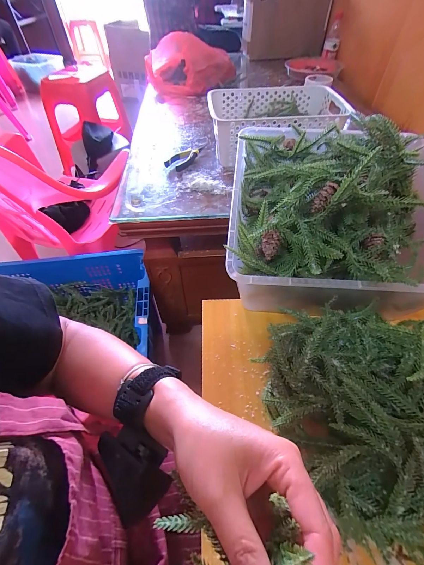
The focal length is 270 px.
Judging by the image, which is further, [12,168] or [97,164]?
[97,164]

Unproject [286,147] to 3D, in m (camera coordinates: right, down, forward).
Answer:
(0.115, -0.208, 0.411)

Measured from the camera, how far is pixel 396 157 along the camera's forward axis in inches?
12.51

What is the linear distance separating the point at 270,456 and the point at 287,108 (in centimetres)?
74.6

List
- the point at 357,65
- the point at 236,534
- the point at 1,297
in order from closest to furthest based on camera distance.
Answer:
the point at 236,534
the point at 1,297
the point at 357,65

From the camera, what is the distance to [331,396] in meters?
0.288

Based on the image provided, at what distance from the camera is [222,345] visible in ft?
1.312

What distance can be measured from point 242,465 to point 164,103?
1281 mm

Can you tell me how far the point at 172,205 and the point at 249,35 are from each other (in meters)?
1.543

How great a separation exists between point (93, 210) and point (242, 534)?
1081 mm

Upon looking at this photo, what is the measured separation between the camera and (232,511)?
0.467 feet

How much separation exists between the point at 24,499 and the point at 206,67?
131.6 centimetres

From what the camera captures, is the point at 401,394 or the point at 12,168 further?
the point at 12,168

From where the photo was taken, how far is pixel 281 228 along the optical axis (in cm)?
32.1

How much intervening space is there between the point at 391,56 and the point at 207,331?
3.667 ft

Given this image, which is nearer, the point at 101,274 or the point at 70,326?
the point at 70,326

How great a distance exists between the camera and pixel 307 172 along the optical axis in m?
0.321

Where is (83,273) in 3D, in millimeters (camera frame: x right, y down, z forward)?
(-417, -29, 868)

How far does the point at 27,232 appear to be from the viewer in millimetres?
837

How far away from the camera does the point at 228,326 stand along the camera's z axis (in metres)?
0.419

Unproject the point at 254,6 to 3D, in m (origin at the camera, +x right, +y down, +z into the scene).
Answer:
(0.218, -1.416, 1.372)

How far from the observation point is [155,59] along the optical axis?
1.177 metres

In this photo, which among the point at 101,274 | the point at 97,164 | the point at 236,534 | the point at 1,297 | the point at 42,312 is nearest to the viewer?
the point at 236,534
